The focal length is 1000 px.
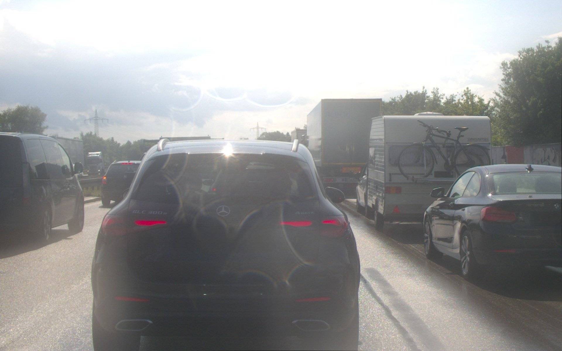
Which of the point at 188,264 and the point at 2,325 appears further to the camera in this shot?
the point at 2,325

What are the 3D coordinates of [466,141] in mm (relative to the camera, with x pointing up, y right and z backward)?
(598, 3653, -19606)

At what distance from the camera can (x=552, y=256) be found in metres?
11.3

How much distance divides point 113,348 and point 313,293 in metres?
1.42

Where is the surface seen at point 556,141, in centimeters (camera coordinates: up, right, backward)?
(180, 1625, -5881)

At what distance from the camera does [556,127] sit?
58.0 metres

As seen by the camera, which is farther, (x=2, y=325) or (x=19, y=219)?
(x=19, y=219)

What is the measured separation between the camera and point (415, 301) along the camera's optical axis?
10.7 metres

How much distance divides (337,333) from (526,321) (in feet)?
12.4

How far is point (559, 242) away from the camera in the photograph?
1137 cm

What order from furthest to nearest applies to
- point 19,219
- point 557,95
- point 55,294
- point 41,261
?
point 557,95 → point 19,219 → point 41,261 → point 55,294

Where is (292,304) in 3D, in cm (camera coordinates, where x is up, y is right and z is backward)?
(-82, 8, -628)

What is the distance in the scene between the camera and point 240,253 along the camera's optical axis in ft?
20.9

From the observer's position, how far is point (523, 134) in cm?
6167

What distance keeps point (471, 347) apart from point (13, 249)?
10410 millimetres

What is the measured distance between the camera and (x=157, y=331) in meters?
6.31

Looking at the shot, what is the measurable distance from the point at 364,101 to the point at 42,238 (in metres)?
26.5

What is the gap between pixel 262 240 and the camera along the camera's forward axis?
646 cm

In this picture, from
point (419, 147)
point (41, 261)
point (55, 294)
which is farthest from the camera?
point (419, 147)

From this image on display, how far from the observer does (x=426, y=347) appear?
26.5ft

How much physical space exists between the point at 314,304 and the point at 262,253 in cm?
46

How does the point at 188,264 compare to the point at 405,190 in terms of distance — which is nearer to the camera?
the point at 188,264

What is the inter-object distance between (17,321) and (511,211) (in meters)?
5.61
